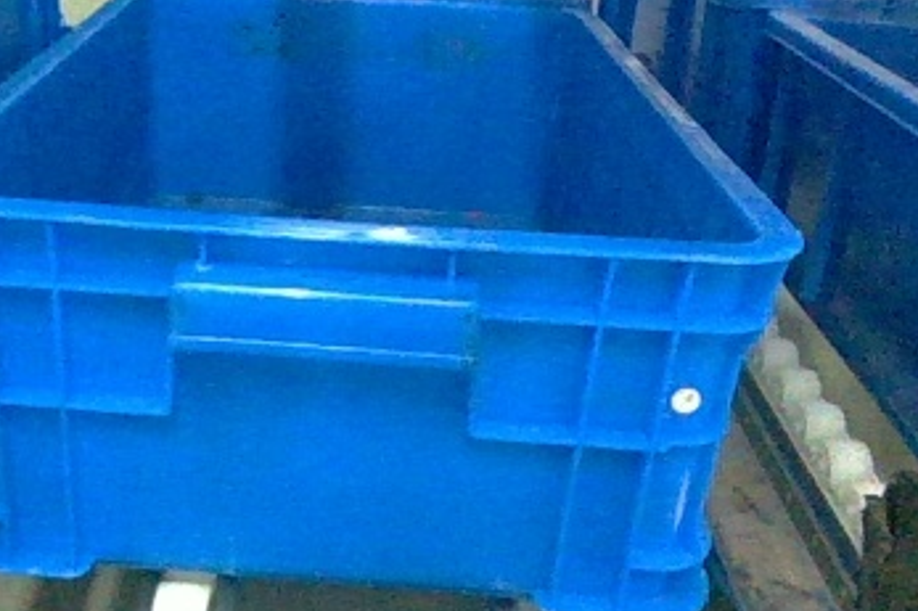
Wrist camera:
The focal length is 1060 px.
How much reach is still needed along the approach axis to get level with the large blue crate at (x=300, y=281) (cm)? 21.9
Tell me if the large blue crate at (x=300, y=281) is further right than the fingers. (Y/N) N
